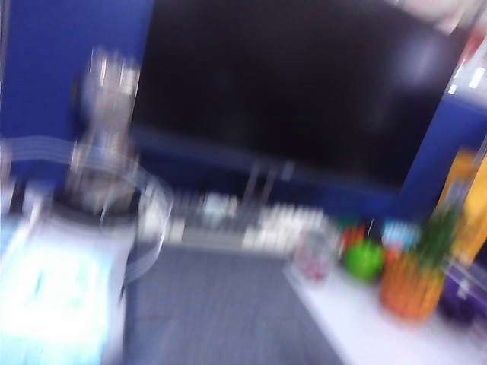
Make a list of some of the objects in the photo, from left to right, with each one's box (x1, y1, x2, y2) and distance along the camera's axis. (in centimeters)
large black monitor: [133, 0, 466, 186], 66.8 cm
green apple: [344, 239, 384, 281], 70.8 cm
orange pineapple: [380, 210, 457, 319], 60.7 cm
purple object: [438, 263, 487, 326], 64.8 cm

